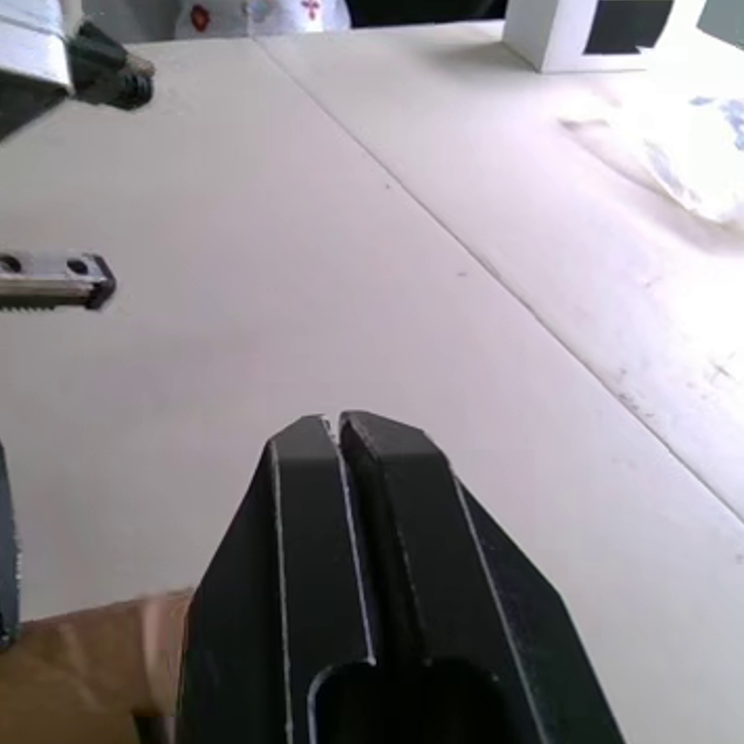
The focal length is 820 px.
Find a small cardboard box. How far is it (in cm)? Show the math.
Location: (594, 3)
Edges: (508, 5), (703, 5)
Apparent size = 703 - 508 = 195 px
Actual size: about 13.0 cm
Depth = focal length * actual size / apparent size = 820 * 13.0 / 195 = 54.7 cm
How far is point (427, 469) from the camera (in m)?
0.076
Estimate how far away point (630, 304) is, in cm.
35.1
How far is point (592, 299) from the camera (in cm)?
35.1
